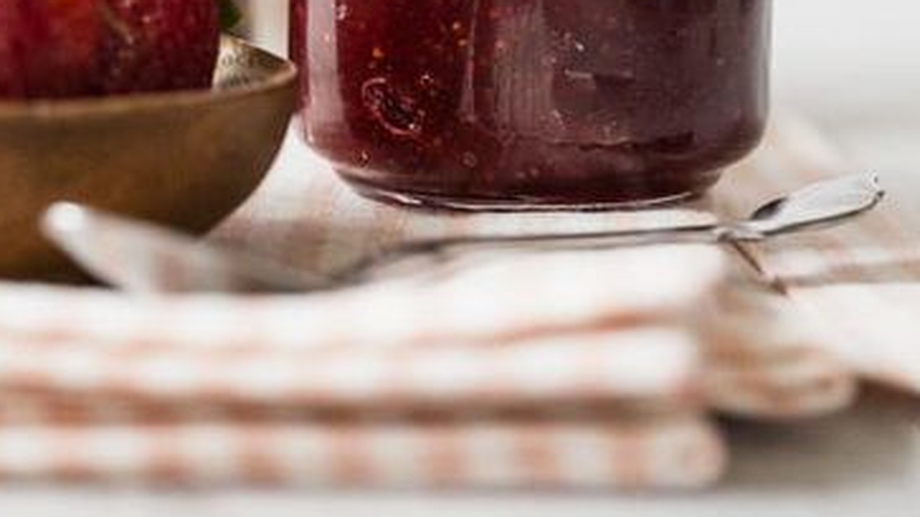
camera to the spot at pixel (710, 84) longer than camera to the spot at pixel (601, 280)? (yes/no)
yes
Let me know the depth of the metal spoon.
20.5 inches.
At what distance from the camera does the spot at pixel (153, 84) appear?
21.6 inches, roughly.
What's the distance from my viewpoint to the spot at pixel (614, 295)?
Close to 19.4 inches.
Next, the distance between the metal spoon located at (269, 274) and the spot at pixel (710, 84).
Roughly 3.8 inches.
